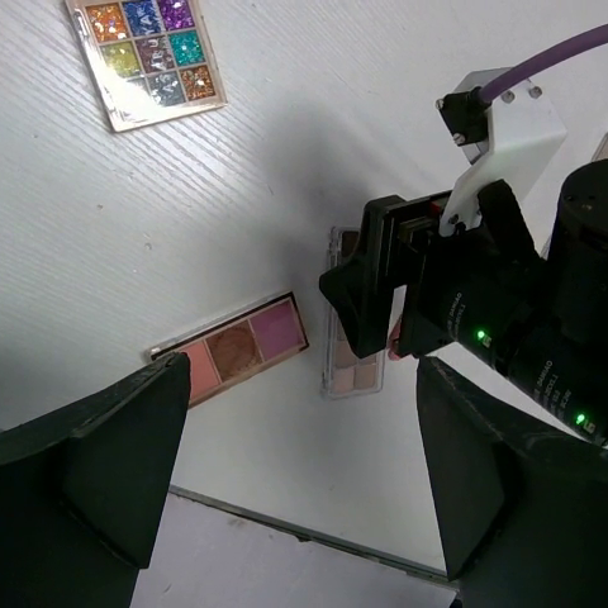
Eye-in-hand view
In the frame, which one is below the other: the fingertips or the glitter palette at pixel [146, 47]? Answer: The fingertips
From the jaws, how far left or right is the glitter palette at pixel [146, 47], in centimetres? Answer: 9.3 centimetres to the left
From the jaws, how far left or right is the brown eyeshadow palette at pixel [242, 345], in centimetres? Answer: 4.7 centimetres to the left
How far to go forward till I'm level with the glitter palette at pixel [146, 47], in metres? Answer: Roughly 0.207 metres
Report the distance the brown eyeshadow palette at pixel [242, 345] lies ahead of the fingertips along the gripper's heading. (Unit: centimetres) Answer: Roughly 11.2 centimetres
